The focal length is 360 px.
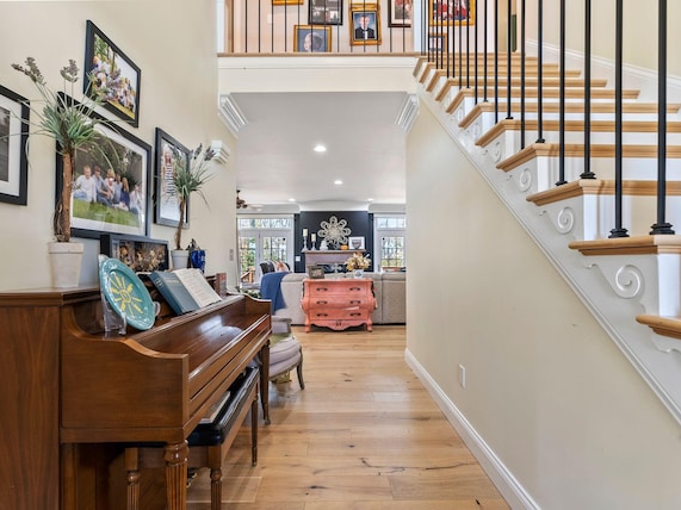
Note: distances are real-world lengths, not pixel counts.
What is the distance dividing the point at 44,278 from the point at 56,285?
0.58 ft

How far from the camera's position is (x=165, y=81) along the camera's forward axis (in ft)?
6.83

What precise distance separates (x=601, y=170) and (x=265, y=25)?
12.1 feet

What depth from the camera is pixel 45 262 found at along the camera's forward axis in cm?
121

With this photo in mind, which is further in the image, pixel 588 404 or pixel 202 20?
pixel 202 20

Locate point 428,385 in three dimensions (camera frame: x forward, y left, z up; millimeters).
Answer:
(2806, -680, -1006)

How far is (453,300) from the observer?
88.2 inches

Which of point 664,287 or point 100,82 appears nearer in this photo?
point 664,287

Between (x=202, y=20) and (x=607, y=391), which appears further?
(x=202, y=20)

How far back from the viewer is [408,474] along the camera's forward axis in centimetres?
180

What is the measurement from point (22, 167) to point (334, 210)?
8.91 metres

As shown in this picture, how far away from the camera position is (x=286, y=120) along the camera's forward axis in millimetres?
3699

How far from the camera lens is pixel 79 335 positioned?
37.2 inches

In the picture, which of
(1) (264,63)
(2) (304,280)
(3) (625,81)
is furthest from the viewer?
(2) (304,280)

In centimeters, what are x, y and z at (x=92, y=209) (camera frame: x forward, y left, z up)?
(144, 99, 18)

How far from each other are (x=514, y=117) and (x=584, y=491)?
4.88 ft

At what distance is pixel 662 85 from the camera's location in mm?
822

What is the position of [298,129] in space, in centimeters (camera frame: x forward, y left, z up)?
(395, 46, 137)

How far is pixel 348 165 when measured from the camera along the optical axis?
18.3 feet

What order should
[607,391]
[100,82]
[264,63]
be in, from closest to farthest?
1. [607,391]
2. [100,82]
3. [264,63]

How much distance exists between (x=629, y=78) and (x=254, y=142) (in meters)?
3.55

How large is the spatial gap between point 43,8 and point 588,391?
2174 mm

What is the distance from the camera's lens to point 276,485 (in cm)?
172
